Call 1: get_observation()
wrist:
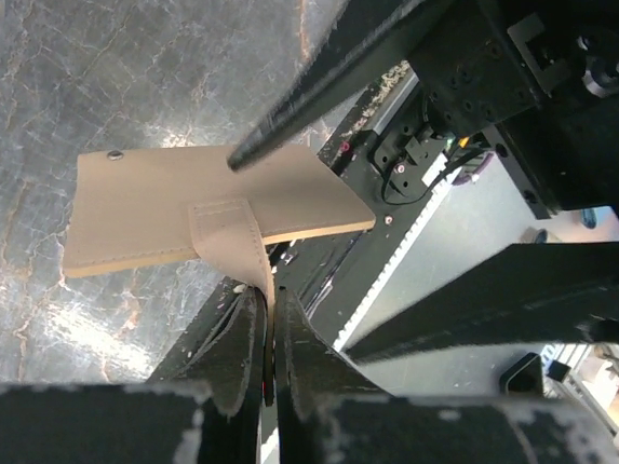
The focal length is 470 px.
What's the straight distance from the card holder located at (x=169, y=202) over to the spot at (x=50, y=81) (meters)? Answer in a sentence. I'd say 0.217 meters.
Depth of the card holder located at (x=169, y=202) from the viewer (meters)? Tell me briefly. Around 0.170 meters.
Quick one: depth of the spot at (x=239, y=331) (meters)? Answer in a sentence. I'd estimate 0.101 meters.
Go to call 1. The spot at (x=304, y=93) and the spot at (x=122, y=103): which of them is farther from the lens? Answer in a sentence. The farther one is the spot at (x=122, y=103).
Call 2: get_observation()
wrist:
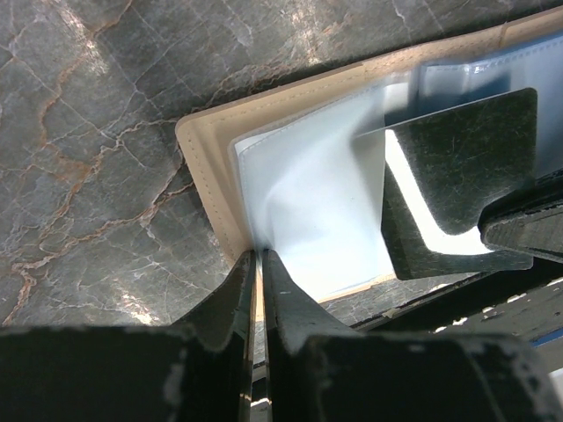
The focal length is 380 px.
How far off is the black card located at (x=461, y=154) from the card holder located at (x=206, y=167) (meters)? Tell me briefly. Just about 0.084 meters.
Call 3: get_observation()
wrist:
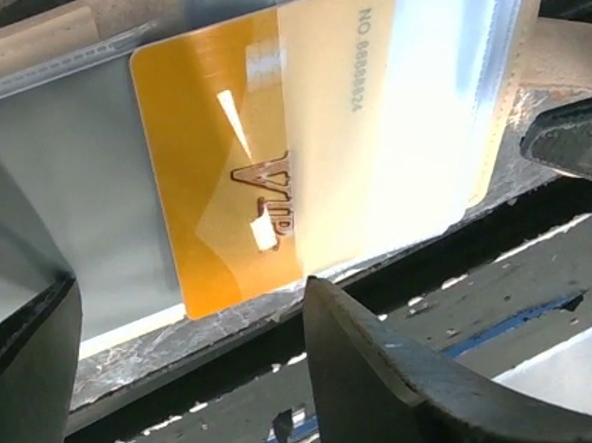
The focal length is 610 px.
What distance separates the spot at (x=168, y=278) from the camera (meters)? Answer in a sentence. The spot at (x=168, y=278) sits about 0.155 meters away.
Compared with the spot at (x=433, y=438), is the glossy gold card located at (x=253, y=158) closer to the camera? No
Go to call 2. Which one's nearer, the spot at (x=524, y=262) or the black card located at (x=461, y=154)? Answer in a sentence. The black card located at (x=461, y=154) is nearer the lens.
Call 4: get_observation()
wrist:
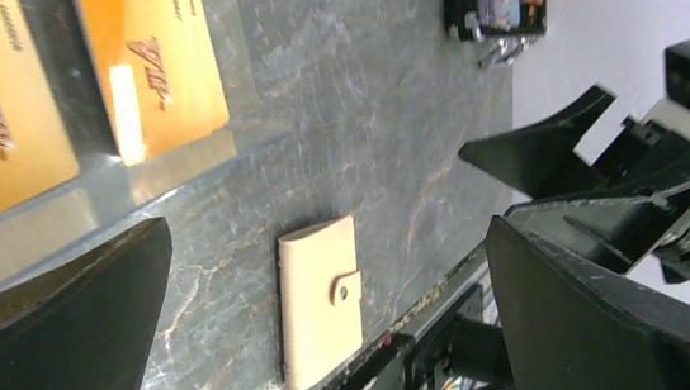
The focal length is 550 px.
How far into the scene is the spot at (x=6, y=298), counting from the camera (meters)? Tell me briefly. About 0.090 meters.
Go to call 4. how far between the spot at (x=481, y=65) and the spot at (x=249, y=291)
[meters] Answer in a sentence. I'd say 0.432 meters.
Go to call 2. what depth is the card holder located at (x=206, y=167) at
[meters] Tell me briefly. About 0.121 meters from the camera.
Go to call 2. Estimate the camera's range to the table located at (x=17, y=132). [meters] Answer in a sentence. The camera is 0.103 meters from the table located at (x=17, y=132).
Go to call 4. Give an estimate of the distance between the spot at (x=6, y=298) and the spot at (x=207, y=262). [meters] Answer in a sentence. I get 0.221 meters.
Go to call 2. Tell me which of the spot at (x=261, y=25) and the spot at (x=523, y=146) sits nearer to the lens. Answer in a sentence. It looks like the spot at (x=261, y=25) is nearer.
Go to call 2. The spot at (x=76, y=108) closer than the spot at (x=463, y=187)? Yes
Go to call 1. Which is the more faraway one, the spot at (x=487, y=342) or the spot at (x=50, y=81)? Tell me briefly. The spot at (x=50, y=81), I'd say.
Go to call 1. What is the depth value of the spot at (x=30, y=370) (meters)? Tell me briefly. Roughly 0.342 meters from the viewpoint.
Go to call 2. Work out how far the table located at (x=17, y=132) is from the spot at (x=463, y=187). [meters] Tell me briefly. About 0.143 meters.
